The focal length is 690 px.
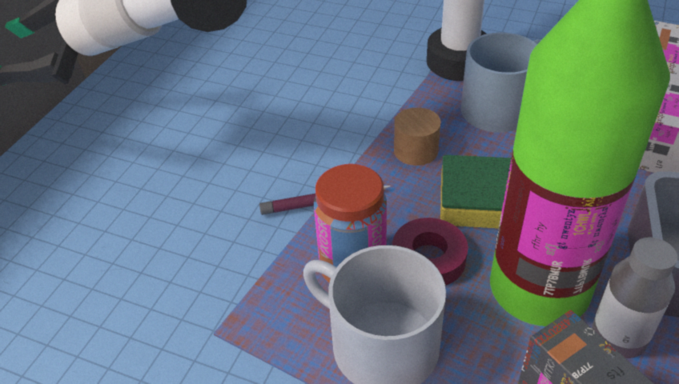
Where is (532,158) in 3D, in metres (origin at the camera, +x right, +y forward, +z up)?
(0.133, 0.478, 0.023)

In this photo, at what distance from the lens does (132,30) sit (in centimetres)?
58.7

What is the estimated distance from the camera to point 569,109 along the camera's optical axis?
43.1 centimetres

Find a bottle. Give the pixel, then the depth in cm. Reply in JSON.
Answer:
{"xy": [636, 297], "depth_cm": 50.9}

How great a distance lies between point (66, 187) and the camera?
73.5cm

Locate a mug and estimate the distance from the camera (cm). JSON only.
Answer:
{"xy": [383, 308], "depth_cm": 60.0}

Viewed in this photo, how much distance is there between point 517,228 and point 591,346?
10.6 centimetres

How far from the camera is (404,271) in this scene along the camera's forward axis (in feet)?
1.865

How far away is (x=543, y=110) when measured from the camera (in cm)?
44.8

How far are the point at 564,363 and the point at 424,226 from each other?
21.7 centimetres

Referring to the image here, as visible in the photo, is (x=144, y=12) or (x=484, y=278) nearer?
(x=144, y=12)

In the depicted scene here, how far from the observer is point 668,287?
1.665 feet

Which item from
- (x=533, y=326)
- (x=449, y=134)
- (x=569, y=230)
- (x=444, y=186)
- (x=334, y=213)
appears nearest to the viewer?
(x=569, y=230)

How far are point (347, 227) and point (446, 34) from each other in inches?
14.06

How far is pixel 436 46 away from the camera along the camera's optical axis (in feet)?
2.715

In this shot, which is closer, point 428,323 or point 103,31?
point 428,323

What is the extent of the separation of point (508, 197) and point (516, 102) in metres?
0.236

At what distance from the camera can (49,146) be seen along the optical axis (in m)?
0.785

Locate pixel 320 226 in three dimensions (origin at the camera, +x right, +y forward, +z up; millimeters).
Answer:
(-16, 573, -29)
